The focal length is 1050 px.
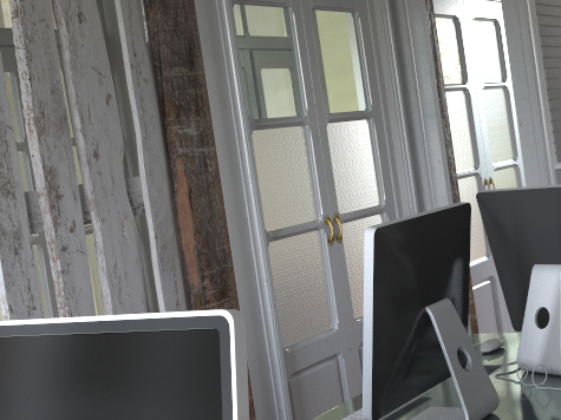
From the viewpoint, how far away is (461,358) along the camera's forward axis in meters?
2.54

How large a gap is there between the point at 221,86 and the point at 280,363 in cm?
98

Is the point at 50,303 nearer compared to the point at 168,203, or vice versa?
the point at 168,203

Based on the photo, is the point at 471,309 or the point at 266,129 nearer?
the point at 266,129

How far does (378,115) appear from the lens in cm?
453

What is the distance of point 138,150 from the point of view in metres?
3.30

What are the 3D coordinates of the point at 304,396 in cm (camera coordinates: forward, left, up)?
(391, -9, -70)

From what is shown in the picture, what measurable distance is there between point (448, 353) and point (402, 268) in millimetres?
231

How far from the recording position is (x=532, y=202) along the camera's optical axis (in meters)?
2.71

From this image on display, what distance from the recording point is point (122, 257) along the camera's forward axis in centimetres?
318

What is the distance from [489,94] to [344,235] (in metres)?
1.73

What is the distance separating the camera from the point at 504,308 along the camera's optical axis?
5.42m

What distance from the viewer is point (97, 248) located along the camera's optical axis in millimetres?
3120

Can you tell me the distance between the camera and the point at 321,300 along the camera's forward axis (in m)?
4.07

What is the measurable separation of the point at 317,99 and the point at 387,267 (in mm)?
2032

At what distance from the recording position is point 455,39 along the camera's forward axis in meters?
5.27

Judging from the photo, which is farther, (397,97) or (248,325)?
(397,97)

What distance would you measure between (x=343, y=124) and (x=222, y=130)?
0.88m

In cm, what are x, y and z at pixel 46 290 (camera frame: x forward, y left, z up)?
(492, 108, -37)

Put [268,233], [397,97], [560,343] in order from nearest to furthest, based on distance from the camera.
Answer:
[560,343], [268,233], [397,97]

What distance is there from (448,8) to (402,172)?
1092 mm

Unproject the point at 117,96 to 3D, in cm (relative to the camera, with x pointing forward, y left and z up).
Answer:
(538, 83, 58)

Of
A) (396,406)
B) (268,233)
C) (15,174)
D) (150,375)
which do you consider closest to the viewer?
(150,375)
